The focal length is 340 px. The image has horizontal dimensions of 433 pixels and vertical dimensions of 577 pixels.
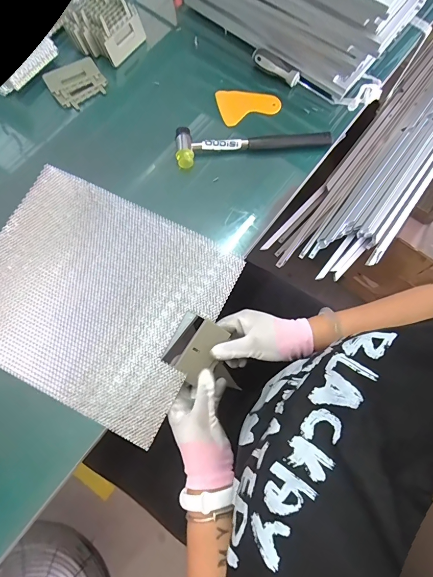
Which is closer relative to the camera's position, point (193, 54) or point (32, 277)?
point (32, 277)

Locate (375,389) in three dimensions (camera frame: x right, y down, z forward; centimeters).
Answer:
(12.5, 8.0, 27.0)

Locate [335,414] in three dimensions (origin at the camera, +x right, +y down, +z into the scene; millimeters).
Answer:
(96, 101, 277)

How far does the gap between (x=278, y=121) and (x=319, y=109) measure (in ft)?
0.30

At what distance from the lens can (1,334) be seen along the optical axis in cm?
44.2

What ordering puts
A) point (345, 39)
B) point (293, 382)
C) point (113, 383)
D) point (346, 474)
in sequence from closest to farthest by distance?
point (346, 474) < point (293, 382) < point (113, 383) < point (345, 39)

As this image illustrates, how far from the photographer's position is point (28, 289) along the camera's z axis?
46.6 cm

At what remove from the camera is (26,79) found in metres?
0.55

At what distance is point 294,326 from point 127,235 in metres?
0.27

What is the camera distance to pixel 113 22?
550 millimetres

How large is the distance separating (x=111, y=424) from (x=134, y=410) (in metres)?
0.03

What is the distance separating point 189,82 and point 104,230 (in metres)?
0.44

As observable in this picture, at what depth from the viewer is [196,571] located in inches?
14.36

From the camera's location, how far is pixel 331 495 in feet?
0.79

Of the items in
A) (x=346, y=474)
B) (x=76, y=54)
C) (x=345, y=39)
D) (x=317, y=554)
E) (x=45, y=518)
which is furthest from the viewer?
(x=45, y=518)

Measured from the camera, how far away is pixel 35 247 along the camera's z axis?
484 mm

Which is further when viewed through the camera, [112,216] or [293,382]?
[112,216]

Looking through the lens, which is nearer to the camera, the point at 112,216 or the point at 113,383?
the point at 113,383

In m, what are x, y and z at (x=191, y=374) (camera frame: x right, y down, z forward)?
(-0.034, 0.115, 0.458)

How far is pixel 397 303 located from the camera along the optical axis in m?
0.45

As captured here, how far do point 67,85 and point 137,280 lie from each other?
1.147 feet

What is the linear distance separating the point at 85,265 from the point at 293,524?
392 millimetres

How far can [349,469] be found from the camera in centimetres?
24.7
